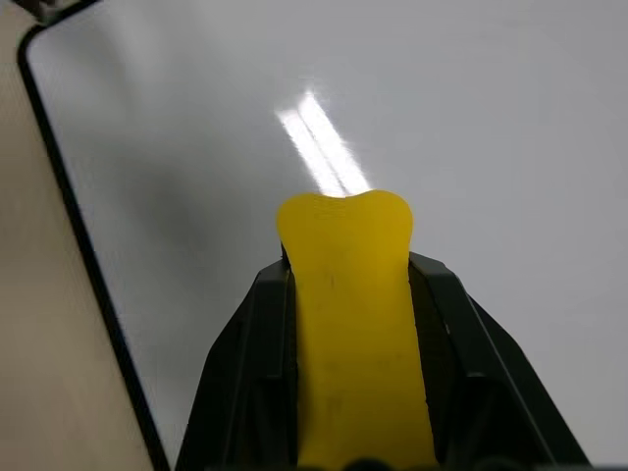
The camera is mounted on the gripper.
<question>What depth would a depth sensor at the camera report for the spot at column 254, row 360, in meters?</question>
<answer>0.064 m</answer>
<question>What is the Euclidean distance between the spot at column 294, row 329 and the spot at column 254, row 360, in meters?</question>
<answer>0.018 m</answer>
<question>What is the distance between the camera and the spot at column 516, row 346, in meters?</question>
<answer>0.066 m</answer>
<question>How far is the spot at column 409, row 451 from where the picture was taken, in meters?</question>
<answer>0.073 m</answer>
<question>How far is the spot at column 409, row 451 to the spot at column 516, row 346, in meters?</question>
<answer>0.028 m</answer>
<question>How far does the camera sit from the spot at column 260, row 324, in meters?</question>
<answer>0.070 m</answer>
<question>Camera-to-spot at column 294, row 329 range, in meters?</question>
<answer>0.080 m</answer>
